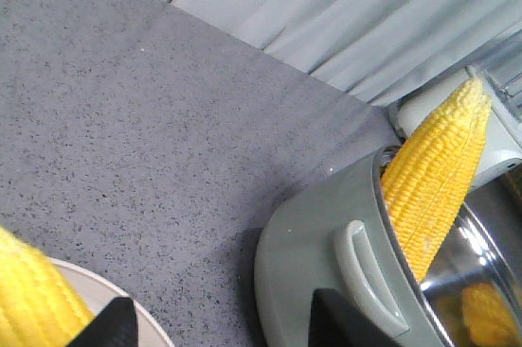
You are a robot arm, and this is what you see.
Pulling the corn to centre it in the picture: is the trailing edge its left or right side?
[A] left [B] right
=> B
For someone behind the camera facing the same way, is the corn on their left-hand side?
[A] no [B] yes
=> A
